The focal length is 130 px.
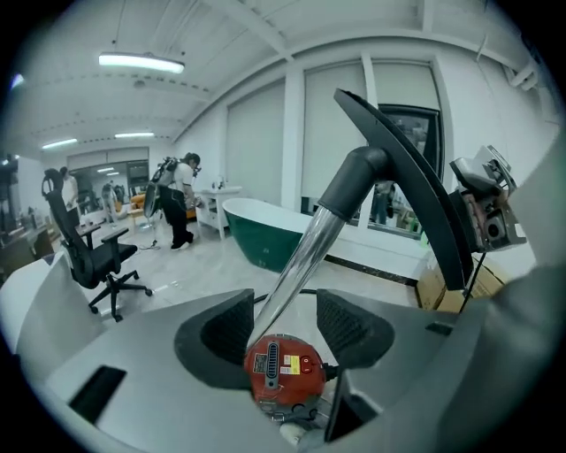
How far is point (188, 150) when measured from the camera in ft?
10.098

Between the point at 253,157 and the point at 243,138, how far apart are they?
1.585 ft

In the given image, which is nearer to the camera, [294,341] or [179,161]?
[294,341]

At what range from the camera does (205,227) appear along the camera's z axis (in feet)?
7.940

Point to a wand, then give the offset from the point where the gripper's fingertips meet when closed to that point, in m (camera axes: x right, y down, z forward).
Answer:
[305, 249], offset (0.014, -0.026, 0.033)

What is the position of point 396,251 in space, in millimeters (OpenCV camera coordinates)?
(1150, 290, 1127)

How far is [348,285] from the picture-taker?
1179 millimetres

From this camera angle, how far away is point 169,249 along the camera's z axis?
1560 mm

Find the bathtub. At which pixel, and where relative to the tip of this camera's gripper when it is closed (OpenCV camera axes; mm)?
(266, 234), offset (-172, 46, 1062)

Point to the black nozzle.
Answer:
(402, 178)

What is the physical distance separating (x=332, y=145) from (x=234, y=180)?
185.3 centimetres

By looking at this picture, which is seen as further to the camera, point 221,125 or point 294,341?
point 221,125

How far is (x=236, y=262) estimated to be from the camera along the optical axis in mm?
1469

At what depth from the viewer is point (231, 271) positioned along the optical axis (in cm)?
131.2

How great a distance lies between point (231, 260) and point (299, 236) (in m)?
0.921

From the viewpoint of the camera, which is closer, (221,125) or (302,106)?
(302,106)

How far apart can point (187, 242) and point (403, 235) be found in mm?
2858

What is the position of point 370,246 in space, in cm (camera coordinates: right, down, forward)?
(91.3, 24.2, 126.8)

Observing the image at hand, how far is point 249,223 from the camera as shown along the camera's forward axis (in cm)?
119.3

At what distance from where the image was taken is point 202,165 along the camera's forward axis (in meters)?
2.736
